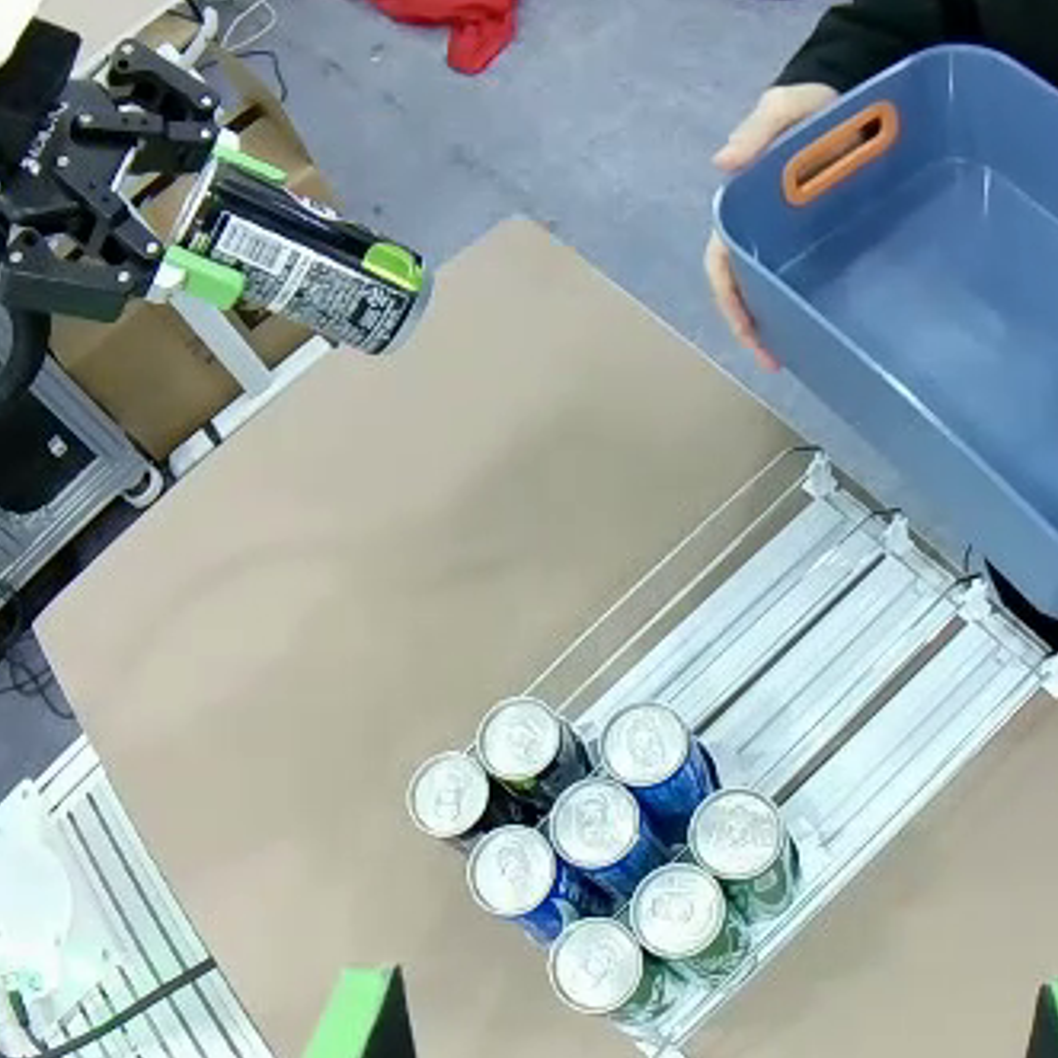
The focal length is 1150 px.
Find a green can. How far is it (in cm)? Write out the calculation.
Position in the image: (743, 839)
Edge pixels: (716, 877), (784, 828)
Size in the image = √((784 − 716)² + (877 − 828)²) = 84 px
Actual size ≈ 4.5 cm
Distance = focal length × actual size / size in the image = 1150 × 4.5 / 84 = 61.6 cm
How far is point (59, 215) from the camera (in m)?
0.383
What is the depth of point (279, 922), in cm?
79.1
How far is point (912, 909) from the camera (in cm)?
72.1
